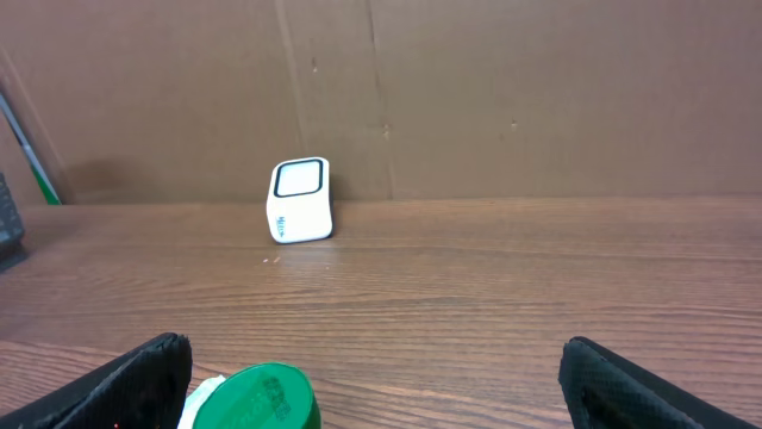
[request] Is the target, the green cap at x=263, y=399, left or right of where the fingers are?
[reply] The answer is left.
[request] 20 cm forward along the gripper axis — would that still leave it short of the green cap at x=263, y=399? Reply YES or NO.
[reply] NO
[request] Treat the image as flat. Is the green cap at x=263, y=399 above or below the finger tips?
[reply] The green cap at x=263, y=399 appears below the finger tips in the image.
